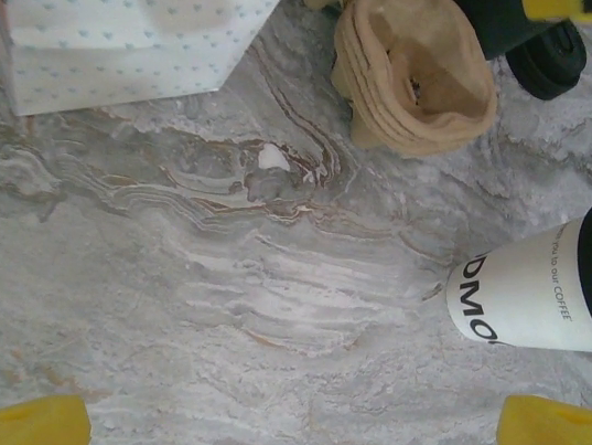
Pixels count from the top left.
Operator: Say the white bag at (74, 49) is blown rightward. Does it drift toward the middle or the edge of the image?
Robot: the middle
Operator: In a per-half count of items, which half's total, right or left, does the unheld coffee cup add to?
Robot: right
